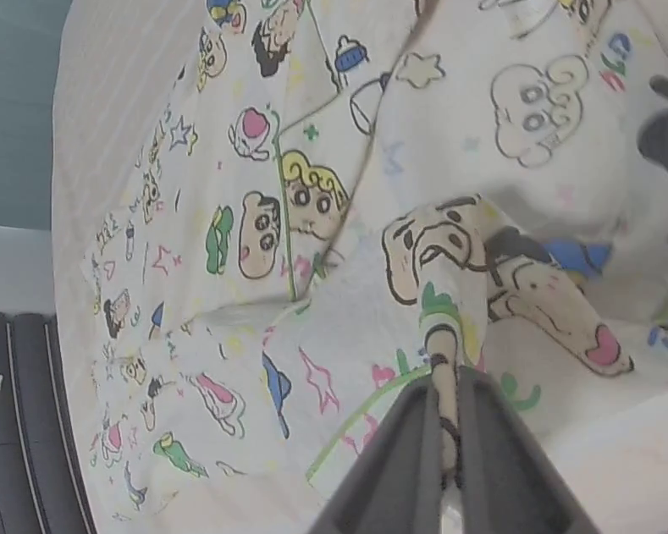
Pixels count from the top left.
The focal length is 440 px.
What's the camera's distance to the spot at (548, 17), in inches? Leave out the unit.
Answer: 5.5
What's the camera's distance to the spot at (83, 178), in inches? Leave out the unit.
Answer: 26.1
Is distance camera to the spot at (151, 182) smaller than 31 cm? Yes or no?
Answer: No.
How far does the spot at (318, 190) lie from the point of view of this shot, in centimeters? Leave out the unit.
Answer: 22.6
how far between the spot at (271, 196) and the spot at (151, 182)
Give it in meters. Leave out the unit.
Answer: 0.192
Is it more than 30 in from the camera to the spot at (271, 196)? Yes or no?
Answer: No.
